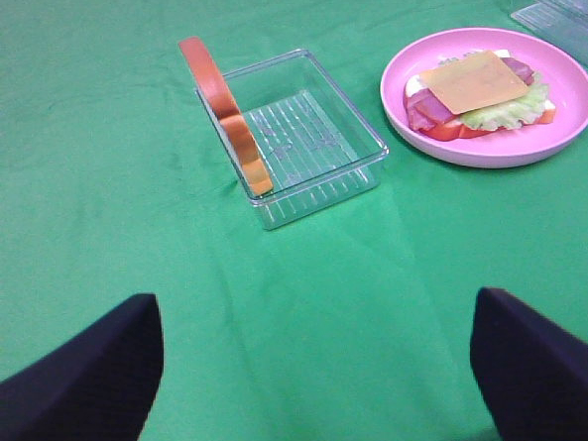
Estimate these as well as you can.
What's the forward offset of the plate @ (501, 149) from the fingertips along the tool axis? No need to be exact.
36 cm
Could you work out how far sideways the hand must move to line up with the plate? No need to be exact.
19 cm to the right
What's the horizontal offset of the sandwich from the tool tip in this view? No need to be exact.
17 cm to the right
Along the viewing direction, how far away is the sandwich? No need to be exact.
49 cm
